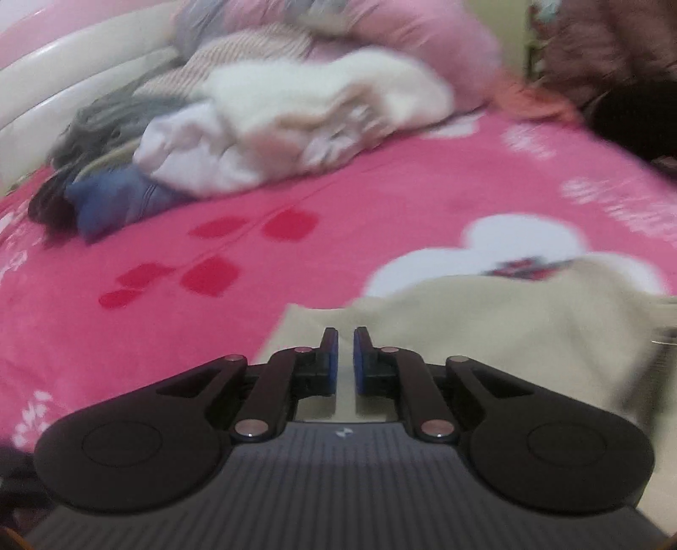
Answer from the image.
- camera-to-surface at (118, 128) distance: 12.4 inches
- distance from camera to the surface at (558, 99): 18.6 inches
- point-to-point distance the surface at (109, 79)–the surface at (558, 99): 49.9 inches
